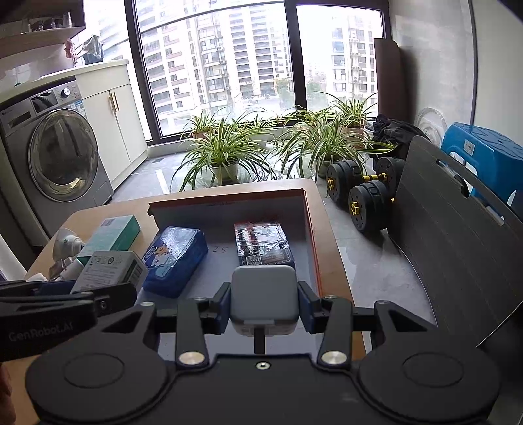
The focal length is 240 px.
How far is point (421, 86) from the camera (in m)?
1.066
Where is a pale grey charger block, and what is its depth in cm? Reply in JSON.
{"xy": [264, 293], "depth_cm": 11.3}
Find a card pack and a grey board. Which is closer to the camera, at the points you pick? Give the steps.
Card pack: pixel (263, 245), depth ≈ 27.7 cm
Grey board: pixel (451, 235), depth ≈ 49.3 cm
Compare the depths: 27.7 < 49.3
Closer to the camera: card pack
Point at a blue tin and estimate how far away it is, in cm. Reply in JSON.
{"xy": [175, 258], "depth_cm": 25.7}
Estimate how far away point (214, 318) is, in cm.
9.0
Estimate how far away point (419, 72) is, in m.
1.029
